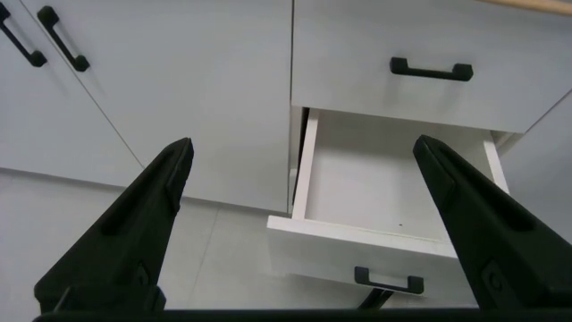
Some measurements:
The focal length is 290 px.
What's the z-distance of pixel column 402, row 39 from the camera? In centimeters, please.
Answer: ~35.5 cm.
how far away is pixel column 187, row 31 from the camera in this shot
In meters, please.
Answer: ~0.393 m.
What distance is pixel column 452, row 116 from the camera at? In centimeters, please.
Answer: ~44.0 cm.
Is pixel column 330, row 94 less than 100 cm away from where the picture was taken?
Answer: Yes.
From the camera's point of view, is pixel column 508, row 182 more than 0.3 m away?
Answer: Yes.
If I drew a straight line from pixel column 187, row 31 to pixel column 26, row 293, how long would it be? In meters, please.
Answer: ~0.895 m.
